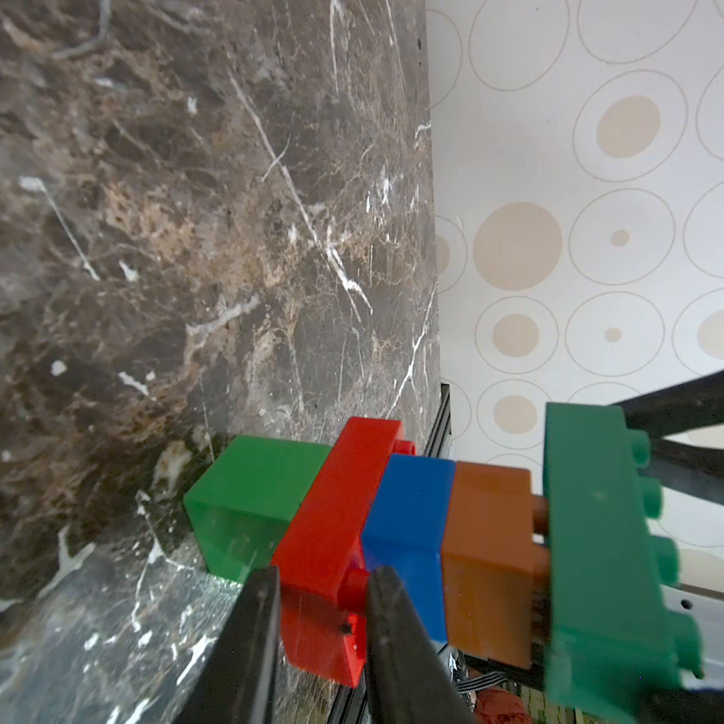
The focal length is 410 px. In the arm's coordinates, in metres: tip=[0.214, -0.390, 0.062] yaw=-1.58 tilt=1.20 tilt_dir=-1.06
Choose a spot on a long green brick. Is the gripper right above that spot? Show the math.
Long green brick: at (622, 642)
Going straight down, the gripper lands at: (319, 588)
Gap right in the picture ≈ 0.004 m
Gap up in the picture ≈ 0.000 m
Picture right, in the arm's axes = (cos(yaw), sin(yaw)) = (cos(-1.58), sin(-1.58)) = (-0.009, -1.000)
Picture up, in the arm's axes = (-sin(yaw), cos(yaw)) = (1.000, -0.009)
Move = gap right × picture right + gap up × picture up = 0.004 × (-0.009, -1.000) + 0.000 × (1.000, -0.009) = (0.000, -0.004) m
Target = tip + move = (0.214, -0.390) + (0.000, -0.004) = (0.214, -0.394) m
Length of the move = √(0.000² + (-0.004)²) = 0.004 m
Lined up (within 0.02 m)? 0.004 < 0.02, so yes
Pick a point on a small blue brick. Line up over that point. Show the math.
Small blue brick: at (408, 512)
Going straight down, the gripper lands at: (319, 588)
Gap right in the picture ≈ 0.019 m
Gap up in the picture ≈ 0.012 m
Picture right, in the arm's axes = (cos(yaw), sin(yaw)) = (cos(-1.58), sin(-1.58)) = (-0.009, -1.000)
Picture up, in the arm's axes = (-sin(yaw), cos(yaw)) = (1.000, -0.009)
Move = gap right × picture right + gap up × picture up = 0.019 × (-0.009, -1.000) + 0.012 × (1.000, -0.009) = (0.012, -0.019) m
Target = tip + move = (0.214, -0.390) + (0.012, -0.019) = (0.226, -0.409) m
Length of the move = √(0.012² + (-0.019)²) = 0.022 m
Lined up before moving (within 0.02 m)? 0.022 ≥ 0.02, so no
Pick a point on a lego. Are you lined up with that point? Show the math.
Lego: at (244, 499)
Going straight down, the gripper lands at: (319, 588)
Gap right in the picture ≈ 0.016 m, ignoring height (the point only appears left of the landing spot because of the viewpoint)
Gap up in the picture ≈ 0.010 m
Picture right, in the arm's axes = (cos(yaw), sin(yaw)) = (cos(-1.58), sin(-1.58)) = (-0.009, -1.000)
Picture up, in the arm's axes = (-sin(yaw), cos(yaw)) = (1.000, -0.009)
Move = gap right × picture right + gap up × picture up = 0.016 × (-0.009, -1.000) + 0.010 × (1.000, -0.009) = (0.010, -0.016) m
Target = tip + move = (0.214, -0.390) + (0.010, -0.016) = (0.224, -0.406) m
Length of the move = √(0.010² + (-0.016)²) = 0.019 m
Lined up (within 0.02 m)? 0.019 < 0.02, so yes
